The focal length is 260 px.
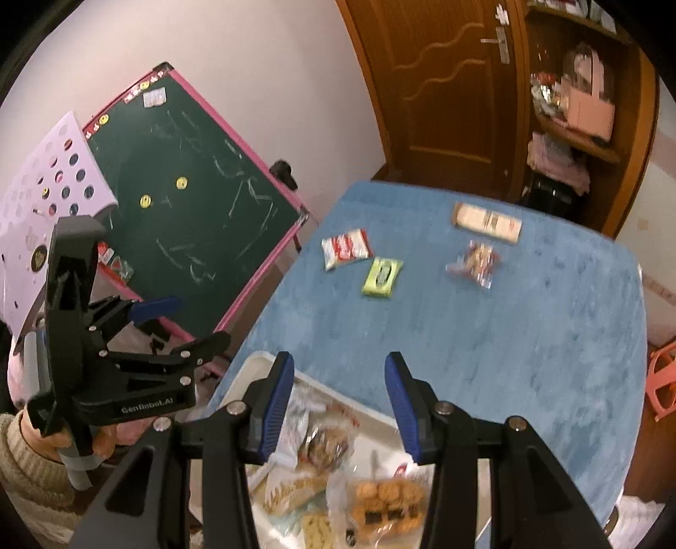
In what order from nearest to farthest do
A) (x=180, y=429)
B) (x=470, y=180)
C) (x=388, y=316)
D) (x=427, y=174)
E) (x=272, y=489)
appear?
1. (x=180, y=429)
2. (x=272, y=489)
3. (x=388, y=316)
4. (x=470, y=180)
5. (x=427, y=174)

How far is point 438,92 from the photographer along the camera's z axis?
3.254ft

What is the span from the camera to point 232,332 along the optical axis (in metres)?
1.067

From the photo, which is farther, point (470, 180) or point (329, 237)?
point (470, 180)

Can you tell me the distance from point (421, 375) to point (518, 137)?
4.474 ft

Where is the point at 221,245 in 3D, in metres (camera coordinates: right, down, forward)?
(-0.307, -0.119, 0.622)

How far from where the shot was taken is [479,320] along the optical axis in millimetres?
315

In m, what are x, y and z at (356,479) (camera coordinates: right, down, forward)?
(0.018, 0.191, 0.210)

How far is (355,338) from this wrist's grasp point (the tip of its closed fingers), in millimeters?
234

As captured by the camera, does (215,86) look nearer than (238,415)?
No

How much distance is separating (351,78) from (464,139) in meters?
0.717

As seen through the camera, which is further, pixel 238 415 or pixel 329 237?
pixel 329 237

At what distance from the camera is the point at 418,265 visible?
39.3cm

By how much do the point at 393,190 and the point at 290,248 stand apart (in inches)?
30.48

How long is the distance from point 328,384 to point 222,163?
23.75 inches

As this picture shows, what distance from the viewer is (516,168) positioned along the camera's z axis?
1.069 m

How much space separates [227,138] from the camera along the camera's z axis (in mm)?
569

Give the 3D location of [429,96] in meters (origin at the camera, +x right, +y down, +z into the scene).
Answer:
(0.493, -1.058, 1.046)

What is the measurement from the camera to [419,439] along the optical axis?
0.067 meters

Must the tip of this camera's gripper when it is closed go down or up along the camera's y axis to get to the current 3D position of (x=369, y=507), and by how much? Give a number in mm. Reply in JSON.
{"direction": "down", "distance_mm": 179}

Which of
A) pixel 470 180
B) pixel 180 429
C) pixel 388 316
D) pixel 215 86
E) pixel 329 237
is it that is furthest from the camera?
pixel 470 180

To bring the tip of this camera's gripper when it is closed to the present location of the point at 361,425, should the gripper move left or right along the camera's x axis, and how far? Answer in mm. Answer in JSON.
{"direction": "right", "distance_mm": 27}

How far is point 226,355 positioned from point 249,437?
1016 millimetres

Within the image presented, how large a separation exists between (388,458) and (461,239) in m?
0.348

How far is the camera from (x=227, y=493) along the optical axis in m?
0.044

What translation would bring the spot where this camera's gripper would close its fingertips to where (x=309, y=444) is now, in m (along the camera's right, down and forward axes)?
(-0.035, 0.143, 0.133)

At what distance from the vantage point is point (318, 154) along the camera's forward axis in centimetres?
112.2
